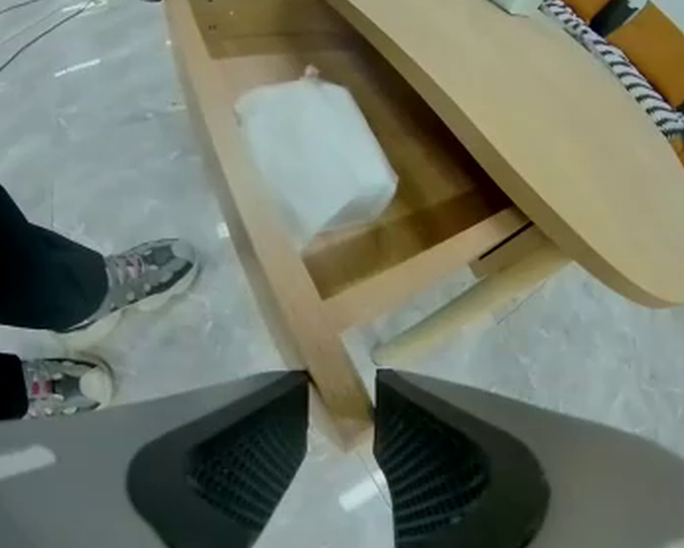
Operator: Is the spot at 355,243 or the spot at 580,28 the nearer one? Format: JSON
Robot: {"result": "spot at 355,243"}
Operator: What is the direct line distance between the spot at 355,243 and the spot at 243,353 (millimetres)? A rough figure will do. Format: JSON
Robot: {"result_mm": 376}
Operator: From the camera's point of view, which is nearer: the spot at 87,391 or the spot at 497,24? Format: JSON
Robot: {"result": "spot at 497,24"}
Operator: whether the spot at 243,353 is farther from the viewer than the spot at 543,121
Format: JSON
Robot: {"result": true}
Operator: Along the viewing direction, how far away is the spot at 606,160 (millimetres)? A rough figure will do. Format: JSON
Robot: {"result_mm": 180}
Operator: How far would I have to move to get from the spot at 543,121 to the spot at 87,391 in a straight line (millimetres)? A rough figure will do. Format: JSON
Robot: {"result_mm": 634}
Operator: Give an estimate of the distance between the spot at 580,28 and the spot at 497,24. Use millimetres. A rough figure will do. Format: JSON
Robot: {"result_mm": 1393}
